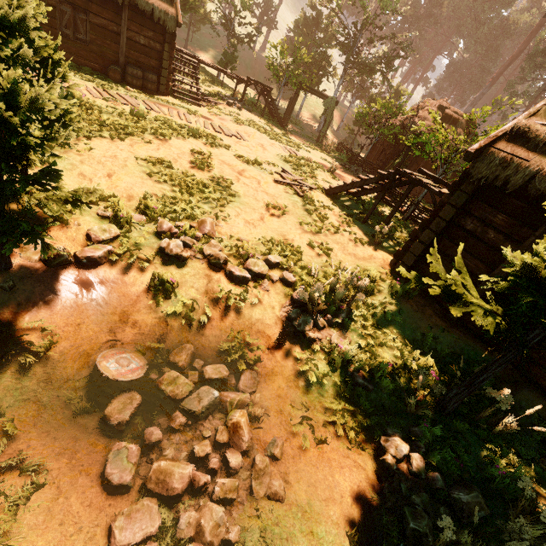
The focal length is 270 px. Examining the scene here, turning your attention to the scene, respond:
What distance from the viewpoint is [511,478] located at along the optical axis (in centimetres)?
450

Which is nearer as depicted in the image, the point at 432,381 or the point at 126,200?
the point at 432,381

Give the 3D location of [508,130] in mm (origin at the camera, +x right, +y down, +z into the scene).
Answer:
(5219, -3173, 6062)

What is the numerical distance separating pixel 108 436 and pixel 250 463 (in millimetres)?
2104

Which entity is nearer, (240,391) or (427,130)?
(240,391)

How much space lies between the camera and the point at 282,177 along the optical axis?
11.1m

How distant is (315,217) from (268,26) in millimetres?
49414

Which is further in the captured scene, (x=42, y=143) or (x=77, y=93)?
(x=77, y=93)

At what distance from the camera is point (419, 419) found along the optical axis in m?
5.11

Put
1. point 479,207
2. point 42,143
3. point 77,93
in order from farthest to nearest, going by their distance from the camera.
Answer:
point 77,93 → point 479,207 → point 42,143

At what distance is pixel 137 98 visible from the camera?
479 inches

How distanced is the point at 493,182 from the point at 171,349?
7.93 meters

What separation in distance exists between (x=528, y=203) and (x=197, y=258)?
7326 mm

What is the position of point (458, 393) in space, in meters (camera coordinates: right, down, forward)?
(3.42, 2.23, 5.04)

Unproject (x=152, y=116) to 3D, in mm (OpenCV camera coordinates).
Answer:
(-4912, -6371, 11109)

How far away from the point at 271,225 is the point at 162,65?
1231 cm

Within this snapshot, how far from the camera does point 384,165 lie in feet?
64.8

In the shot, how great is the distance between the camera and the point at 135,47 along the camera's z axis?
13.4m

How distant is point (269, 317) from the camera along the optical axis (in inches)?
241

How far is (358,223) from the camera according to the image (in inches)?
402

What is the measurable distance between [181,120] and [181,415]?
12522mm

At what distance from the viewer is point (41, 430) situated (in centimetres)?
368

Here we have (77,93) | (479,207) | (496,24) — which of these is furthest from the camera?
(496,24)
